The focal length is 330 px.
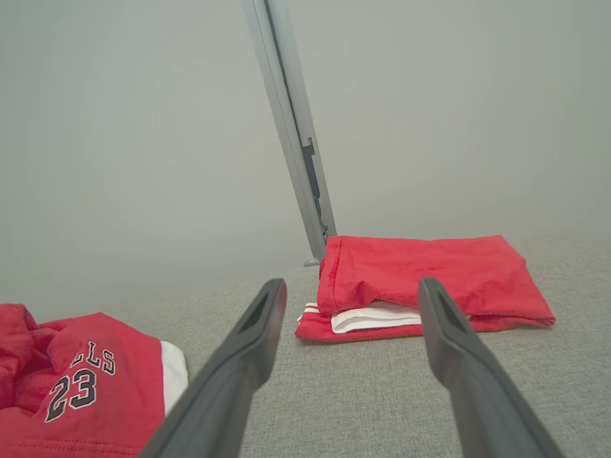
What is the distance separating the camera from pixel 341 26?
0.585m

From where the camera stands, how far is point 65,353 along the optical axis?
26.6 centimetres

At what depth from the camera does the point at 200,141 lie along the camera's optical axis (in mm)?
683

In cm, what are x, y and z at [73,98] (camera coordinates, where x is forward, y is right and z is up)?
(68.0, -43.2, 24.3)

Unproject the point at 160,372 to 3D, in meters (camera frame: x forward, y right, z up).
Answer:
(0.274, -0.120, -0.119)

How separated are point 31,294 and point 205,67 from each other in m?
0.719

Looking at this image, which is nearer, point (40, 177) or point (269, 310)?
point (269, 310)

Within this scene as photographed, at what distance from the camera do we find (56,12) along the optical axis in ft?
2.058

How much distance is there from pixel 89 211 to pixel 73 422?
65.7cm

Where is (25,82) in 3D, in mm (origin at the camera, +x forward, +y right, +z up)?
(679, -520, 272)

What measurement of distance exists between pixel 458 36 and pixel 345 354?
58.2cm

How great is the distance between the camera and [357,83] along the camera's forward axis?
0.615 meters

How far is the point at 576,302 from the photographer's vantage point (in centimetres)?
24.7

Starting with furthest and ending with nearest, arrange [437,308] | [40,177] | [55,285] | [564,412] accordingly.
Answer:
1. [55,285]
2. [40,177]
3. [564,412]
4. [437,308]

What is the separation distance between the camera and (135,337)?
0.298 meters

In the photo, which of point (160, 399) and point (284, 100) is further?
point (284, 100)

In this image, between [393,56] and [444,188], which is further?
[444,188]

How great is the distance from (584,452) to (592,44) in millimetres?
690

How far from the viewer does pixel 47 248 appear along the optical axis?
32.04 inches

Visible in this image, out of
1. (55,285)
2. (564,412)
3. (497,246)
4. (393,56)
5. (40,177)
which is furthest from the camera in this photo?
(55,285)

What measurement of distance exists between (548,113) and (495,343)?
1.841ft

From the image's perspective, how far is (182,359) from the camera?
0.303m

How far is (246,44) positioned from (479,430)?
0.675 meters
